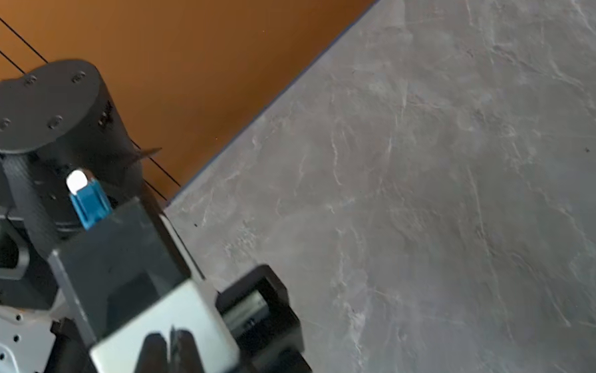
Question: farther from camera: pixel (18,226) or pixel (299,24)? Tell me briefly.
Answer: Farther: pixel (299,24)

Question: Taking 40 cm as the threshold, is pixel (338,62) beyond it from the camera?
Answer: yep

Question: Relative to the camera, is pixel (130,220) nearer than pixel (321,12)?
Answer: yep

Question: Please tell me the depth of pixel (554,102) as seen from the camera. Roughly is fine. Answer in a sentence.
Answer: Pixel (554,102) sits about 49 cm away.

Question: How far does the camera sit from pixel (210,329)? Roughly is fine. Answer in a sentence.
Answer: The depth is 11 cm.

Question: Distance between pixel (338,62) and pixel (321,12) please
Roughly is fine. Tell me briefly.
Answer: Close to 11 cm.

